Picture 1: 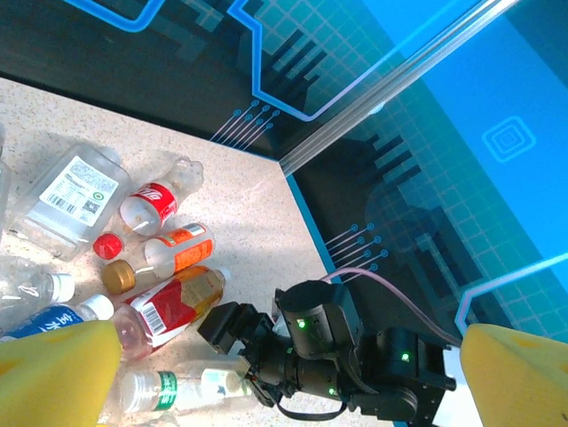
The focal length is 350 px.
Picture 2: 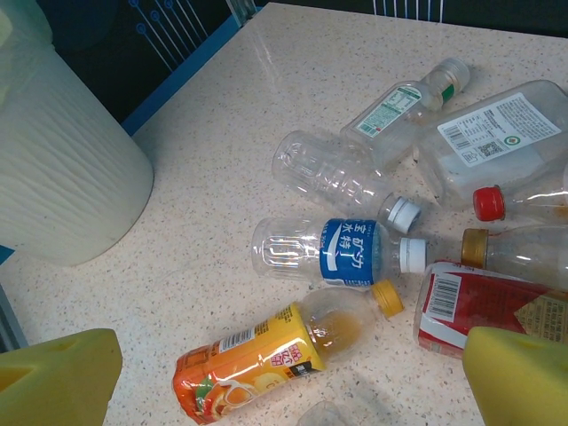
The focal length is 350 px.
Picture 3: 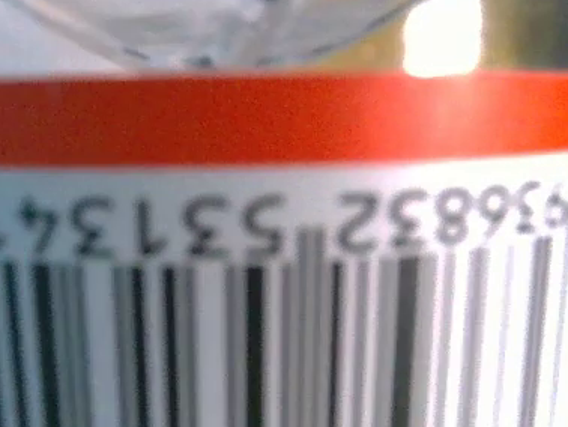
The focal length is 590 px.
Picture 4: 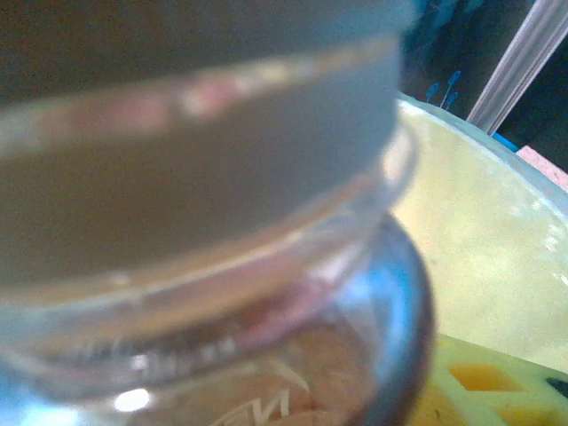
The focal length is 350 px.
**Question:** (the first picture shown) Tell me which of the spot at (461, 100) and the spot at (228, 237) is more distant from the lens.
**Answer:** The spot at (461, 100)

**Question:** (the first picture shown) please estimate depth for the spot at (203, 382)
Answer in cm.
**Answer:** 39.3 cm

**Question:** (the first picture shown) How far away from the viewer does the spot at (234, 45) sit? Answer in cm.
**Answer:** 57.9 cm

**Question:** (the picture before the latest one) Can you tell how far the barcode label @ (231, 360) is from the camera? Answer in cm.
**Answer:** 4.5 cm

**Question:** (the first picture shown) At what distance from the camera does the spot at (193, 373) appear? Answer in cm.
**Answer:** 38.9 cm

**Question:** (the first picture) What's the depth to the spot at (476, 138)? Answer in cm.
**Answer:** 72.6 cm

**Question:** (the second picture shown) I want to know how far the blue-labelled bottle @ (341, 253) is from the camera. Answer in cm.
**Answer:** 30.0 cm

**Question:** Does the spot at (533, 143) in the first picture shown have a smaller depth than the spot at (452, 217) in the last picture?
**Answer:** No

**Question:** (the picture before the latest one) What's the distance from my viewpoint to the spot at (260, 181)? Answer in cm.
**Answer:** 4.3 cm

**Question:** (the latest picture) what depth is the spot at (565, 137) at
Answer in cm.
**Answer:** 46.2 cm

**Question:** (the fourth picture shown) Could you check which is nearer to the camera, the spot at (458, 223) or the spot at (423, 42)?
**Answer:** The spot at (458, 223)

